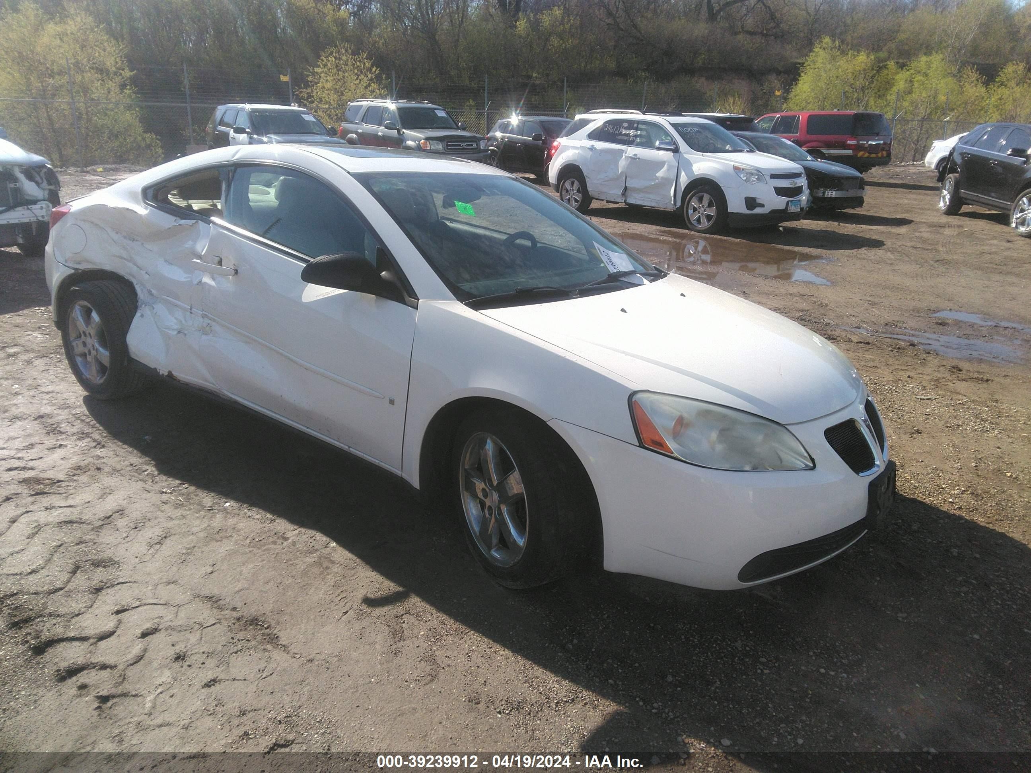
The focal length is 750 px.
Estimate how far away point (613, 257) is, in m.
3.748
